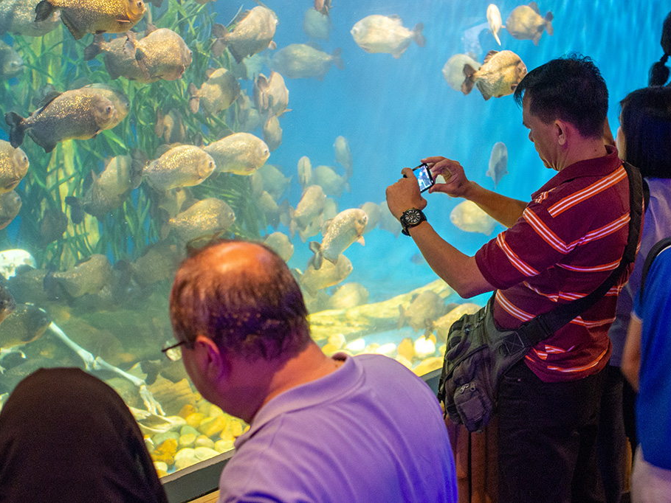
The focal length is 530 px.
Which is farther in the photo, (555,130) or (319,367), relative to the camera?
(555,130)

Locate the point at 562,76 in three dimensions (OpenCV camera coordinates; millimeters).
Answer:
(757, -585, 1743)

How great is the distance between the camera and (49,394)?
1.03 meters

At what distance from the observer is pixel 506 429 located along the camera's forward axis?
190 cm

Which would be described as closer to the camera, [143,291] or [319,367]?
[319,367]

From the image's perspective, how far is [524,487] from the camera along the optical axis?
187 centimetres

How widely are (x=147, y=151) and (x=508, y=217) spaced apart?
230 inches

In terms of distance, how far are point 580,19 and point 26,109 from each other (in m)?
15.3

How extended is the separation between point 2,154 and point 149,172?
48.4 inches

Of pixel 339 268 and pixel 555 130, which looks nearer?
pixel 555 130

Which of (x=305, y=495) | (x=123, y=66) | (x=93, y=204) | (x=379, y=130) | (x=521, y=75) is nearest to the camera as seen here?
(x=305, y=495)

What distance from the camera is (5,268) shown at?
27.1 ft

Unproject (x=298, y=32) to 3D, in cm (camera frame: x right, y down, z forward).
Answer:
(-252, -1514, 3685)

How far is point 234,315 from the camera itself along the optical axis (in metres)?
0.82

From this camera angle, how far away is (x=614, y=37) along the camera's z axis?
1512cm

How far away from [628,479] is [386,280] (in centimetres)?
1531

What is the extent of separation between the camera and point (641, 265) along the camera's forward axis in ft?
6.99

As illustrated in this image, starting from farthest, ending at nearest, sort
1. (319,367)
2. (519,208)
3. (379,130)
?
(379,130) > (519,208) > (319,367)

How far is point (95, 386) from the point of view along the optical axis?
1.09 m

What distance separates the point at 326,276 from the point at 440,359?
8.40 feet

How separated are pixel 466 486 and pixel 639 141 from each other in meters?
1.56

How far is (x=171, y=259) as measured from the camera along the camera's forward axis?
6185mm

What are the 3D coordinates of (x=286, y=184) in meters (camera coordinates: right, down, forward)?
(-0.94, -1.31, 10.38)
